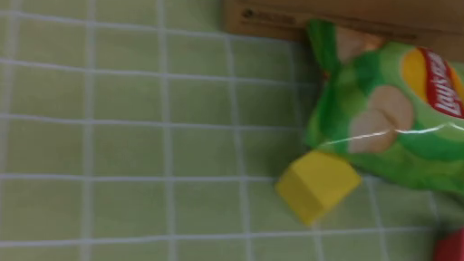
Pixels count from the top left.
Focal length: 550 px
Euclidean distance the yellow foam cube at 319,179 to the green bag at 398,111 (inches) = 2.6
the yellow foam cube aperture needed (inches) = 1.8
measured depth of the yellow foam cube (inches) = 13.8
